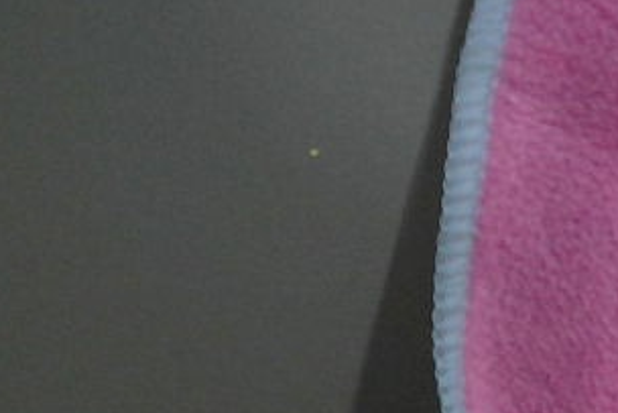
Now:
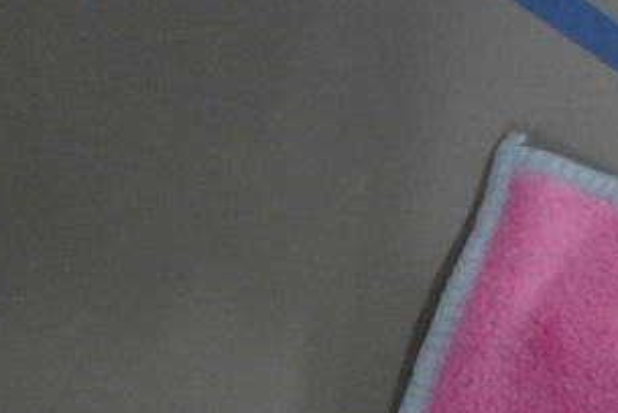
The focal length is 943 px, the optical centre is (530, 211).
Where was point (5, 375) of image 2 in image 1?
out of view
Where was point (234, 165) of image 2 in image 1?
out of view
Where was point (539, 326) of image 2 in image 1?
out of view
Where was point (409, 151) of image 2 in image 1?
out of view
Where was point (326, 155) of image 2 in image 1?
out of view
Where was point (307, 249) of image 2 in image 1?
out of view
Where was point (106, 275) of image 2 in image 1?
out of view
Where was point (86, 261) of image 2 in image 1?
out of view
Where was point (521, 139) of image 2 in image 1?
out of view
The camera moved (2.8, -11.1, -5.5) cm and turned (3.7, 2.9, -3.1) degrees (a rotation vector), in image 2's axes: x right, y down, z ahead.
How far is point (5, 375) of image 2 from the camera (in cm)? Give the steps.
In image 1: out of view, so can't triangulate
Depth by eye: about 18.7 cm
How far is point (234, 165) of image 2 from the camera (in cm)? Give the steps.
In image 1: out of view, so can't triangulate
Depth by eye: about 20.0 cm
